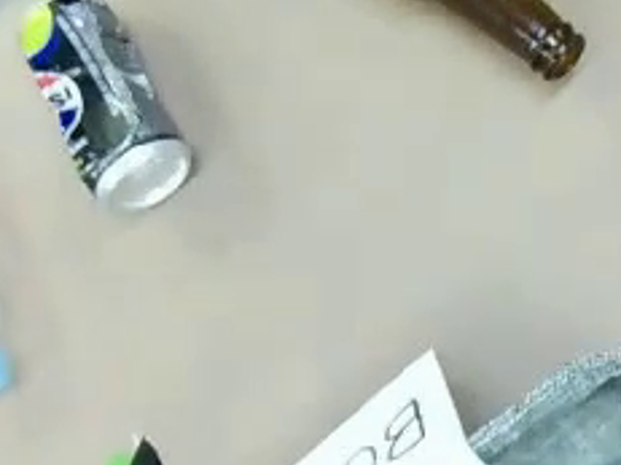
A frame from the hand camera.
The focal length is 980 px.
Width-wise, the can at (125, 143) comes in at 2.0in.
